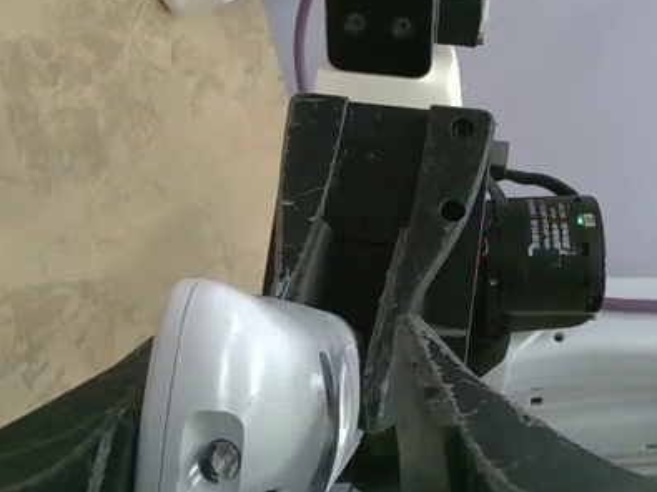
Q1. Let me know the depth of the surface at 215,238.
A1. 0.542 metres

Q2. Checking: how far is the surface at 478,55 from my camera right now?
A2. 0.731 metres

Q3. Tell me the distance between the surface at 100,205 and the surface at 112,323.
A3. 0.069 metres

Q4. Depth-wise, the surface at 213,24 or the surface at 112,323: which comes first?
A4. the surface at 112,323

Q5. Let me know the depth of the surface at 165,218.
A5. 0.481 metres

